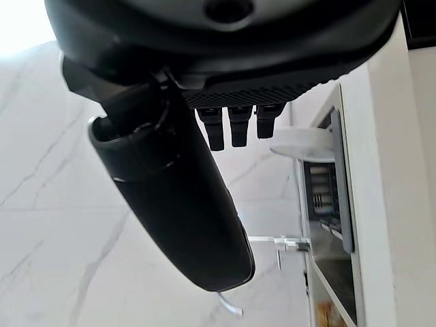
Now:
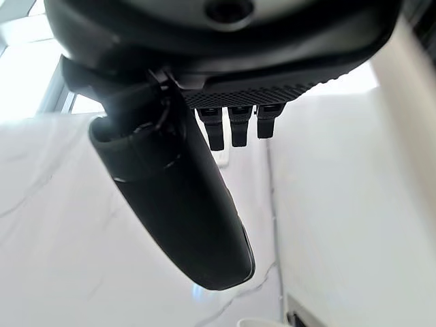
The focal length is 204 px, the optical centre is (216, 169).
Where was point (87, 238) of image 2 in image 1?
hidden
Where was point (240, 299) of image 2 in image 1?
[261, 156]
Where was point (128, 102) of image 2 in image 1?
on the gripper
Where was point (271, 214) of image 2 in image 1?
hidden
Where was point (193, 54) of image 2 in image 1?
on the gripper
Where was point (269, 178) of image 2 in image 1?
hidden
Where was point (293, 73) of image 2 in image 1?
on the gripper
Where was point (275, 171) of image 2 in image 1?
hidden
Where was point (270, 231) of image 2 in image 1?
hidden
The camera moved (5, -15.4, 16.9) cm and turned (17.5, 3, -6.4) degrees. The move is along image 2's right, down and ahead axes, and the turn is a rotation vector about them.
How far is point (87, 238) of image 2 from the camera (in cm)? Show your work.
Same point in image 1: hidden, so can't triangulate
Estimated depth: about 68.4 cm
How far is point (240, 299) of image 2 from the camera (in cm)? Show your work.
Same point in image 1: (261, 156)
Lens distortion: small
Without the rotation = (261, 156) rotated by (-17.5, -3, 6.4) degrees = (249, 224)
Disparity in y = 224 - 299 = -75 px
Pixels from centre = 224 - 169 = 55 px
Depth = (focal length * move down - pixels from centre * move ahead) / disparity = (204 * (-15.4) - 55 * 16.9) / (-75) = (-3141.6 - 929.5) / (-75) = -4071.1 / (-75) = 54.3 cm
